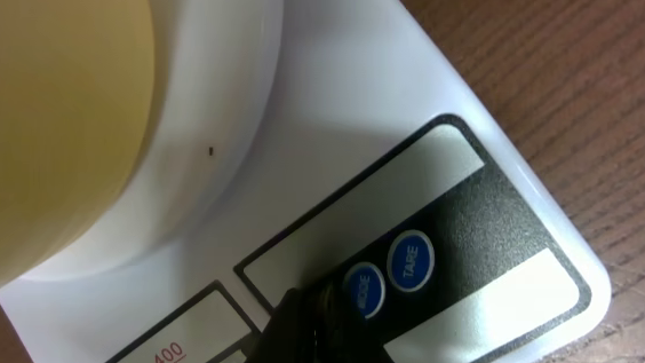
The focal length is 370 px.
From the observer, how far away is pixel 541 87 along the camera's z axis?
0.097m

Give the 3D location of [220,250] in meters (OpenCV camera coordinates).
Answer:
(-0.027, 0.018, 0.096)

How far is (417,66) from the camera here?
0.083m

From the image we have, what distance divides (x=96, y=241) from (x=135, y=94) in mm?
44

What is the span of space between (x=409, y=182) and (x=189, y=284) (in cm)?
6.4

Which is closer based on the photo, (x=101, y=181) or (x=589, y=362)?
(x=101, y=181)

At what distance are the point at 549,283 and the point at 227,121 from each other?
81 millimetres

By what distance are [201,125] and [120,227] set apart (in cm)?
3.4

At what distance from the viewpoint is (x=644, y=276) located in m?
0.094

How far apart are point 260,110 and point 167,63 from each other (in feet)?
0.072

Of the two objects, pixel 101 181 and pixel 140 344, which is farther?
pixel 140 344

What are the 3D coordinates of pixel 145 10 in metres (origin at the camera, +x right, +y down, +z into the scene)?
(-0.035, -0.034, 0.072)

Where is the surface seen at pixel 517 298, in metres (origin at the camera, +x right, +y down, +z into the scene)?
(0.045, 0.027, 0.085)

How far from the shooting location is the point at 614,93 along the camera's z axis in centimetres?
9.3

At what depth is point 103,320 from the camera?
0.349ft

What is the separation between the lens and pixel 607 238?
0.312 feet

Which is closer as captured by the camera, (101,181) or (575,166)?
(101,181)

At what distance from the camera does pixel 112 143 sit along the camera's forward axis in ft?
0.217

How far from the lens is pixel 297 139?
8.9 cm

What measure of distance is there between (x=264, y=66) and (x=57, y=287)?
0.091m

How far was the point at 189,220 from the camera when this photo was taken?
0.300ft
